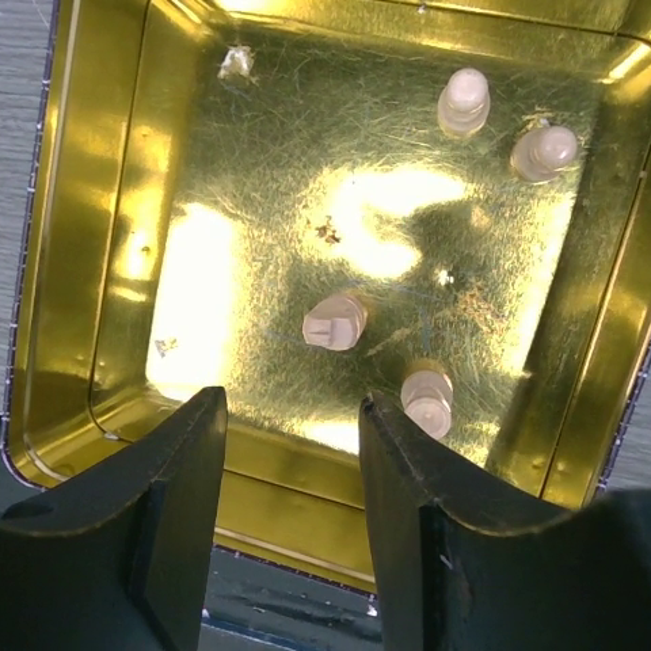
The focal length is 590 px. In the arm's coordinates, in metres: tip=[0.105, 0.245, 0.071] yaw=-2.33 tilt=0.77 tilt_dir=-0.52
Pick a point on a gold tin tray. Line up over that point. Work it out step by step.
Gold tin tray: pixel (258, 183)
Going straight down, the gripper lands at: (331, 361)
Offset right in the picture ≈ -0.026 m
Offset up in the picture ≈ 0.062 m
Picture right, in the arm's axes = (cos(yaw), sin(yaw)) = (cos(-2.33), sin(-2.33)) = (-0.688, -0.725)
Picture up, in the arm's axes = (-sin(yaw), cos(yaw)) = (0.725, -0.688)
Move = offset right × picture right + offset up × picture up = -0.026 × (-0.688, -0.725) + 0.062 × (0.725, -0.688) = (0.063, -0.024) m
Goal = tip + move = (0.105, 0.245) + (0.063, -0.024) = (0.168, 0.221) m
Length of the move = √(0.063² + (-0.024)²) = 0.067 m
Lined up before moving (within 0.02 m)? 0.067 ≥ 0.02, so no
